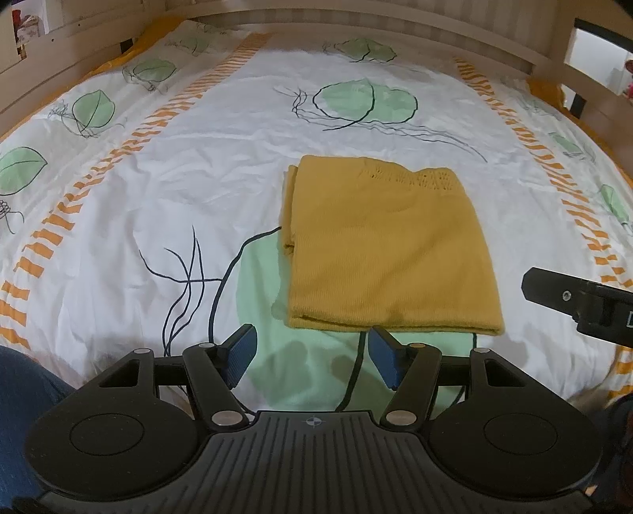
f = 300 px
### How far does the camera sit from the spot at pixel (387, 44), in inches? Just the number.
35.0

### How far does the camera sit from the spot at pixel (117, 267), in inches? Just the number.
9.6

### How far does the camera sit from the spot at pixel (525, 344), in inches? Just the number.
8.4

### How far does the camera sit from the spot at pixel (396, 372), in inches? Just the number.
4.0

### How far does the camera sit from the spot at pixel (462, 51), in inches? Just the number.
35.1

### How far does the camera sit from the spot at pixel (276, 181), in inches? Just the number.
13.8

